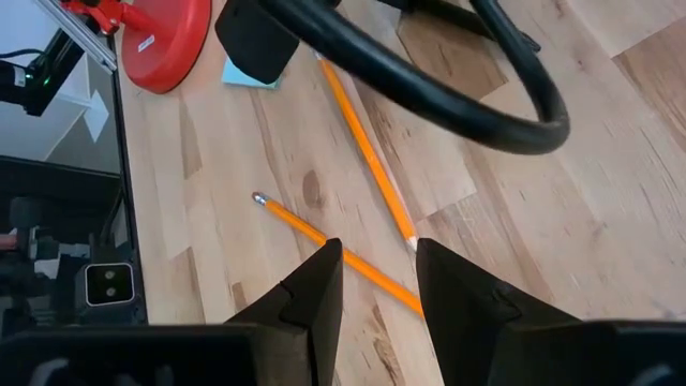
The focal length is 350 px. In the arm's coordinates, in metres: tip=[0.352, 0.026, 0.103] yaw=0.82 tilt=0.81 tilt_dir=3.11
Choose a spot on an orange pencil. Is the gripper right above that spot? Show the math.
Orange pencil: pixel (362, 267)
Spot straight below the gripper: (477, 260)
Offset right in the image ≈ -0.072 m
Offset up in the image ≈ -0.005 m
Image right, in the arm's axes = (cos(yaw), sin(yaw)) = (cos(0.82), sin(0.82)) = (0.682, 0.731)
Image up, in the arm's axes = (-sin(yaw), cos(yaw)) = (-0.731, 0.682)
Move = offset right × image right + offset up × image up = -0.072 × (0.682, 0.731) + (-0.005) × (-0.731, 0.682) = (-0.045, -0.056) m
Goal = tip + move = (0.352, 0.026) + (-0.045, -0.056) = (0.307, -0.030) m
Length of the move = √((-0.045)² + (-0.056)²) = 0.072 m
Lined up (within 0.02 m)? 0.072 ≥ 0.02, so no
